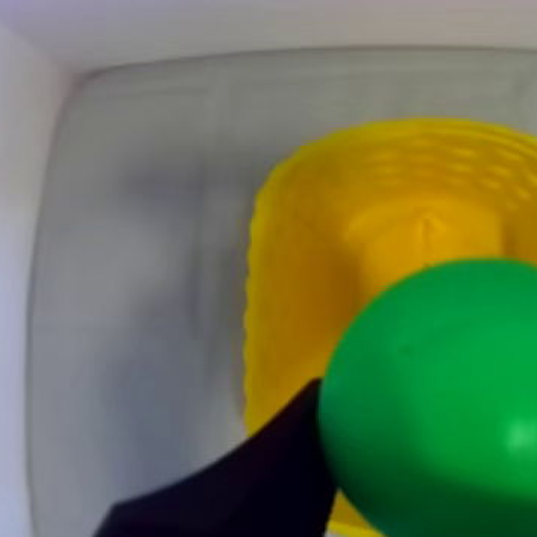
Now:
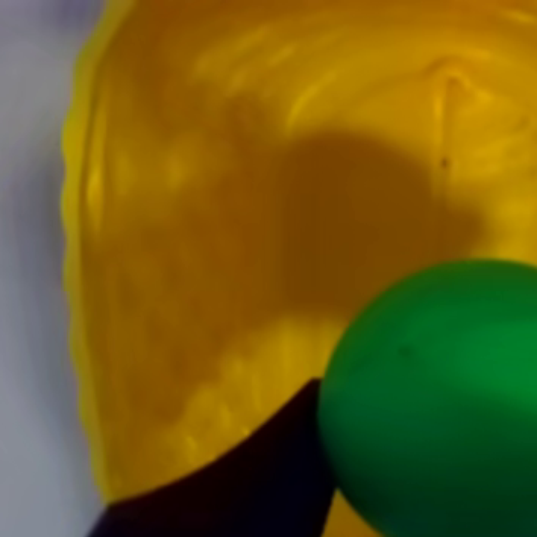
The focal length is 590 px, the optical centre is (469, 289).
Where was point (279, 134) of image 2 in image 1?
[338, 249]
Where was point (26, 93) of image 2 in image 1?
[186, 225]
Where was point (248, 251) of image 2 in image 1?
[322, 308]
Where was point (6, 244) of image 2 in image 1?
[167, 313]
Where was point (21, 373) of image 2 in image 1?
[167, 394]
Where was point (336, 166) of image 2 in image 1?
[367, 268]
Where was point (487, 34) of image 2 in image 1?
[441, 193]
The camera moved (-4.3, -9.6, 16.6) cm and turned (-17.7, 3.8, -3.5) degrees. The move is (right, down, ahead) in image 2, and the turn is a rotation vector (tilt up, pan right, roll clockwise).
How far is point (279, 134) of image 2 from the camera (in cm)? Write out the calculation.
Match in image 1: (338, 249)
Lens distortion: too large to triangulate
Depth by eye ≈ 19.0 cm
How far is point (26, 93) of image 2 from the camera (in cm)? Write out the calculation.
Match in image 1: (186, 225)
Lens distortion: too large to triangulate
Depth by eye ≈ 18.5 cm
